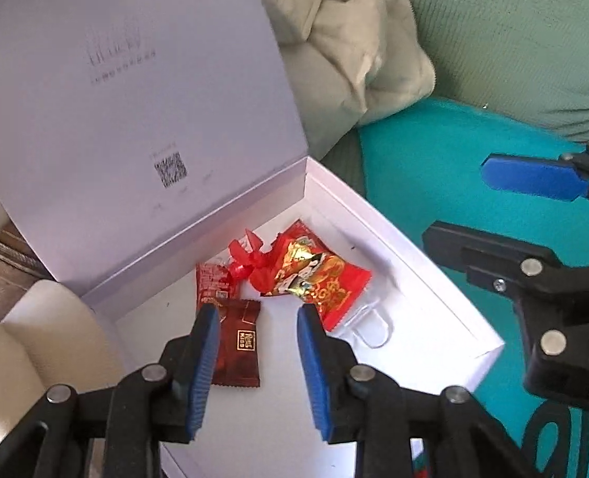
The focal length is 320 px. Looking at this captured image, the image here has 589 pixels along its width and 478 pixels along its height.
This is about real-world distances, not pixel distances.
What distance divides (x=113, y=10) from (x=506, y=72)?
0.512m

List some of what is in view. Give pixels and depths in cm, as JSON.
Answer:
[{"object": "white cardboard box", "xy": [442, 287], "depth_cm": 19.9}, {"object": "dark brown flat snack packet", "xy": [236, 342], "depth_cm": 22.2}]

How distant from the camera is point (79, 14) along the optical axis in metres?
0.111

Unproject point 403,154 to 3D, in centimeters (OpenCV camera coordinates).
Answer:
(12.6, -9.5, 34.1)

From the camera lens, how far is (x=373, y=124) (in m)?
0.365

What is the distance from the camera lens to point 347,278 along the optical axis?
0.743 feet

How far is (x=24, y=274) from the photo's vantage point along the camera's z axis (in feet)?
0.621

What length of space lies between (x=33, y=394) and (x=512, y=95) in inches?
25.62

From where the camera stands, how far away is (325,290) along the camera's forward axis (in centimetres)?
22.4

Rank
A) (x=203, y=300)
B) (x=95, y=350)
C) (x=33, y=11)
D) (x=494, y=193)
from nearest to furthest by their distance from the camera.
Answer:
(x=33, y=11), (x=95, y=350), (x=203, y=300), (x=494, y=193)

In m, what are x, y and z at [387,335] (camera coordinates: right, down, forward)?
(0.074, 0.075, 0.235)

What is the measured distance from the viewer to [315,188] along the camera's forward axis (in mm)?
262

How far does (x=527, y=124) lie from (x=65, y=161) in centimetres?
61.2

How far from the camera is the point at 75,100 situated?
0.421ft

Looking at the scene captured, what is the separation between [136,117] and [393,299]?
0.223m

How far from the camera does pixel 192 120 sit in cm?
18.2

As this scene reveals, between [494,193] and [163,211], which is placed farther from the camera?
[494,193]

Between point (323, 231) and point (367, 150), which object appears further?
point (367, 150)
